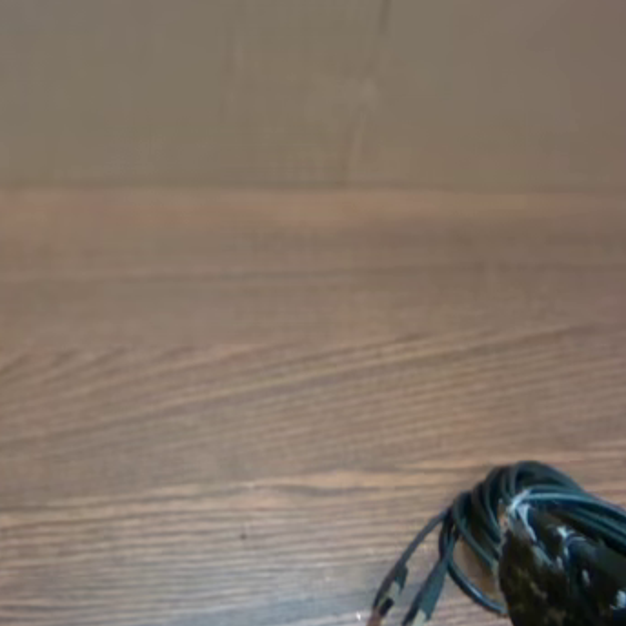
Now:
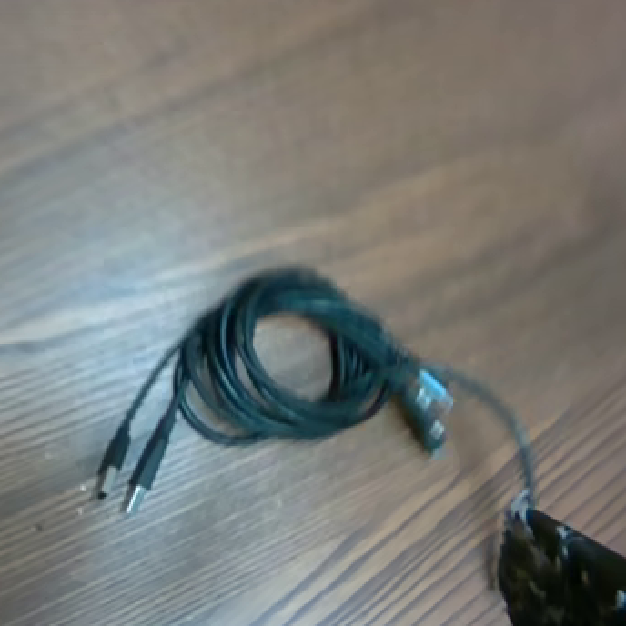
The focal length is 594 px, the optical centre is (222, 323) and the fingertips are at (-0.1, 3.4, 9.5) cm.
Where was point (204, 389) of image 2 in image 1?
[468, 558]
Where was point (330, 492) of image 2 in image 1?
out of view
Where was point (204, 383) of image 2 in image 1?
[467, 552]
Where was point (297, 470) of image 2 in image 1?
out of view
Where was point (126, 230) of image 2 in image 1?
[392, 429]
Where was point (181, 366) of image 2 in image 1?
[444, 534]
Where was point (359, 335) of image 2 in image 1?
[604, 525]
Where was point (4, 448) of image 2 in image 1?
[289, 563]
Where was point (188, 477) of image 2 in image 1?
out of view
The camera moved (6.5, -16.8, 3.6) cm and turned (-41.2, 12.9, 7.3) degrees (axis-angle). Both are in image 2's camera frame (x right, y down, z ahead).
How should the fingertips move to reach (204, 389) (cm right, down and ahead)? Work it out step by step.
Same point in image 1: (468, 558)
Lens distortion: small
Corrected for the turn = (468, 558) rotated by (41.2, -12.9, -7.3) degrees = (317, 86)
Parallax in y = 86 - 389 = -303 px
Pixels from centre = 86 - 323 = -237 px
Depth = (focal length × move down - pixels from centre × move ahead) / parallax = (594 × (-16.8) - (-237) × 3.6) / (-303) = (-9979.2 - (-853.2)) / (-303) = -9126 / (-303) = 30.1 cm
Right of the camera = (x - centre x) × depth / focal length = (204 - 222) × 30.1 / 594 = -0.9 cm
Down from the camera = (y - centre y) × depth / focal length = (389 - 323) × 30.1 / 594 = 3.3 cm
Offset = (right, down, depth) - fingertips = (-0.9, 3.3, 30.1) - (-0.1, 3.4, 9.5) = (-0.8, -0.1, 20.6) cm
Would closing now pinch that exact spot? no
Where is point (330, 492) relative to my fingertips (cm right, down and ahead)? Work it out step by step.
Same point in image 1: out of view, so can't triangulate
Estimated depth ≈ 31.0 cm
Right of the camera = (x - centre x) × depth / focal length = (330 - 222) × 31.0 / 594 = 5.6 cm
Down from the camera = (y - centre y) × depth / focal length = (492 - 323) × 31.0 / 594 = 8.8 cm
Offset = (right, down, depth) - fingertips = (5.6, 8.8, 31.0) - (-0.1, 3.4, 9.5) = (5.7, 5.4, 21.5) cm
Would closing now pinch that exact spot? no
